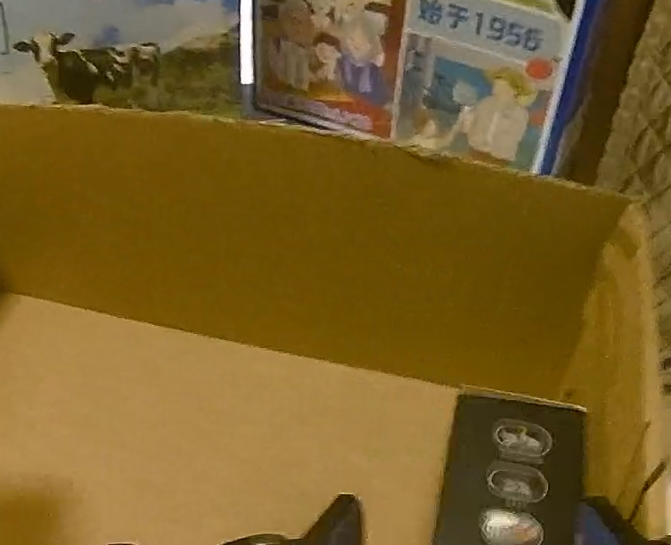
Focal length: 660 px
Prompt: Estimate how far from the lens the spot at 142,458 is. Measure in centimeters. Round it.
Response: Roughly 29 cm from the viewpoint.

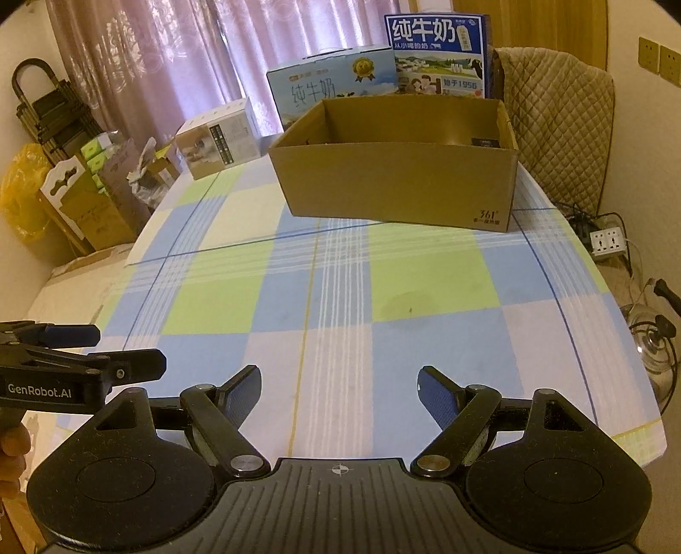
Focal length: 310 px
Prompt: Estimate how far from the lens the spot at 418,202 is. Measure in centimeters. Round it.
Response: Roughly 41 cm from the viewpoint.

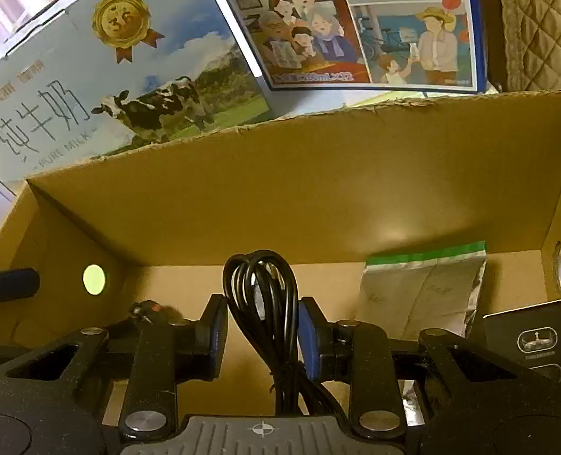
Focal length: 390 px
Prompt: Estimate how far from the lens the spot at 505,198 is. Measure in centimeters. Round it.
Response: Roughly 18 cm from the viewpoint.

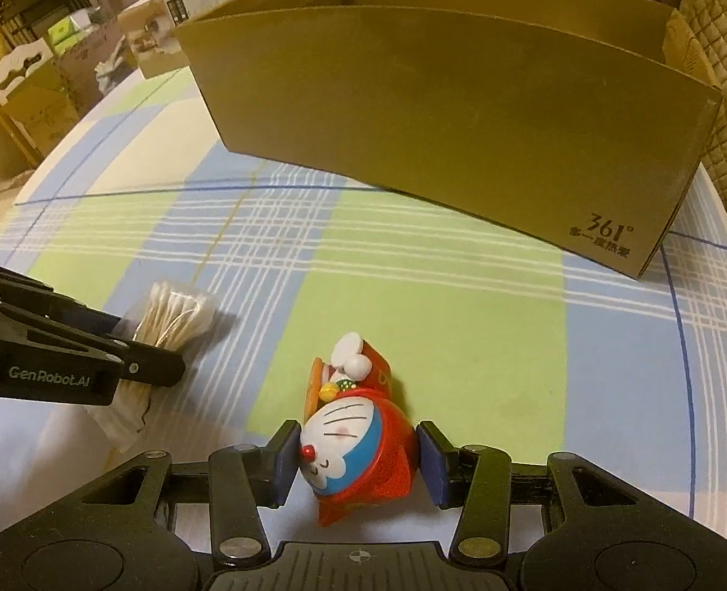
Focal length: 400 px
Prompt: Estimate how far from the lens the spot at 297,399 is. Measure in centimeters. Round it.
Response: Roughly 19 cm from the viewpoint.

